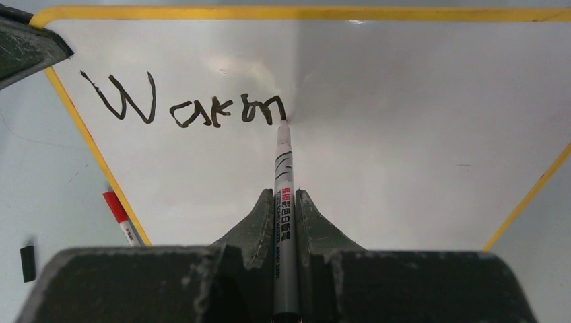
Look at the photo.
**Question:** What depth does the camera see pixel (106, 87) at?
Options: 18.4 cm | 11.2 cm
**Answer:** 18.4 cm

**Question:** How far does pixel (438, 99) lie from the point of view of this shot?
Options: 12.8 cm | 27.5 cm | 8.7 cm | 18.8 cm
**Answer:** 18.8 cm

**Question:** How far into the scene is pixel (108, 31), counting from the camera?
Options: 29.6 cm | 16.0 cm | 54.8 cm | 101.3 cm
**Answer:** 16.0 cm

